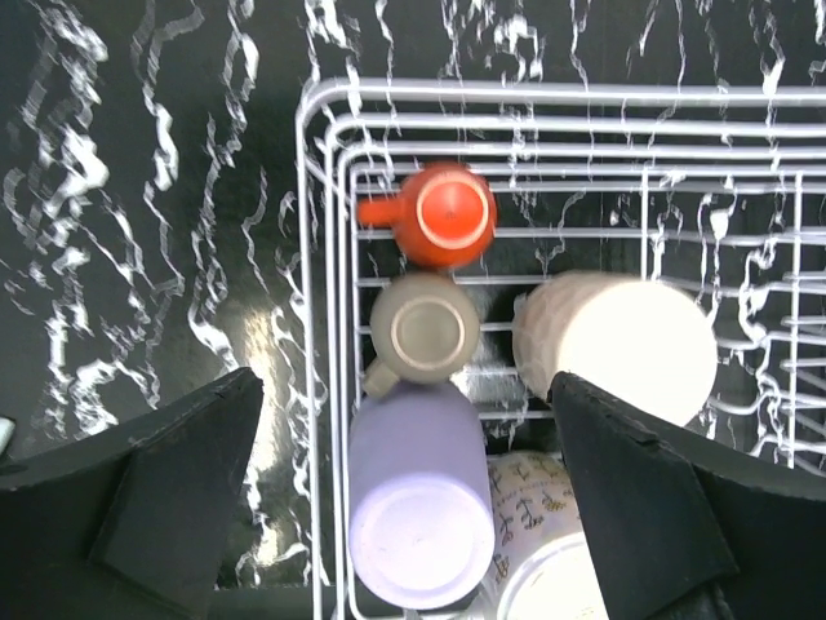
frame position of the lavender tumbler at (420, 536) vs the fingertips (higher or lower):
lower
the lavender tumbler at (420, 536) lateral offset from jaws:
0.4 cm to the right
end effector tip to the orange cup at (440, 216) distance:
13.8 cm
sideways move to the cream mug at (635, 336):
10.9 cm to the right
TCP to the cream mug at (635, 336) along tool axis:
6.9 cm
